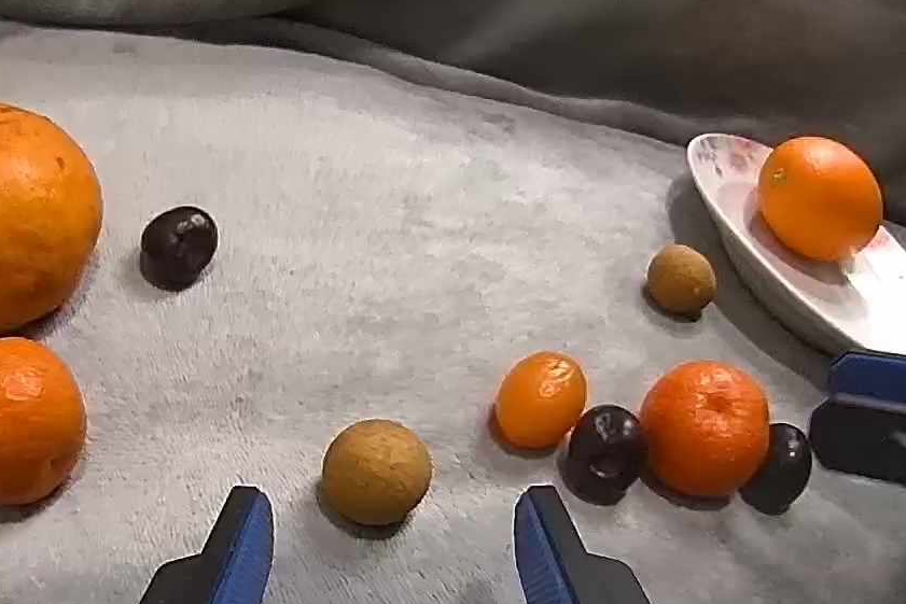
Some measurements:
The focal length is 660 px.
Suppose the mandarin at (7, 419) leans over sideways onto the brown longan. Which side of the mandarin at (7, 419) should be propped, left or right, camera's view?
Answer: Right.
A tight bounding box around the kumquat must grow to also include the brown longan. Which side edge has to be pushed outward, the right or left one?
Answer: Left.
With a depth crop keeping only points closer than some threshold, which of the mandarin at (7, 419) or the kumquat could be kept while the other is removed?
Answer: The mandarin.
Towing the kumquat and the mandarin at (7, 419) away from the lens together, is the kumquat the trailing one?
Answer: No.
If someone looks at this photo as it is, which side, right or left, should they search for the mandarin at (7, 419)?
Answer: Left.
